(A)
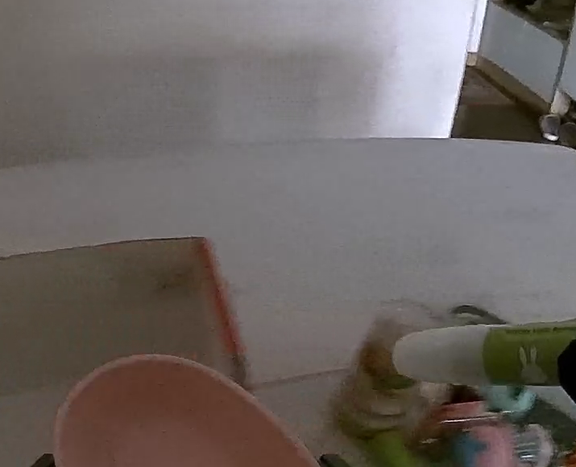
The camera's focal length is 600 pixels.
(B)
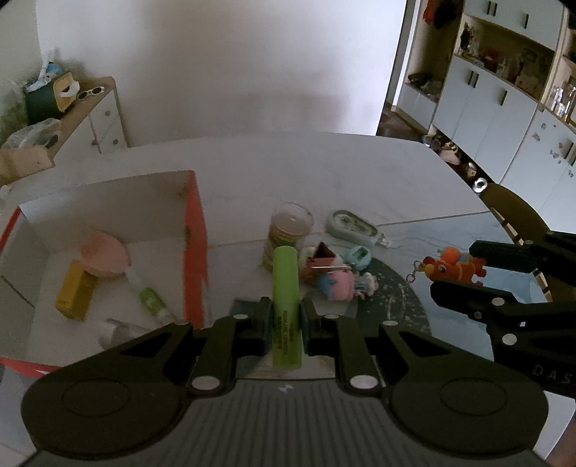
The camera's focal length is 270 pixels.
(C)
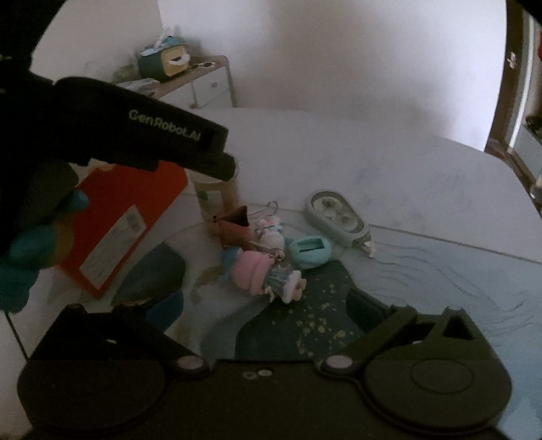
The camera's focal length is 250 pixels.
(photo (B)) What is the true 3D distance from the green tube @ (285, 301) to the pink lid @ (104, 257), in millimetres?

roughly 260 mm

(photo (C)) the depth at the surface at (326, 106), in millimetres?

roughly 1023 mm

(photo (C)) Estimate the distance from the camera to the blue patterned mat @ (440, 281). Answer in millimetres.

roughly 192 mm

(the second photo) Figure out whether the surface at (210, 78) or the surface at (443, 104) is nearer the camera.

the surface at (210, 78)

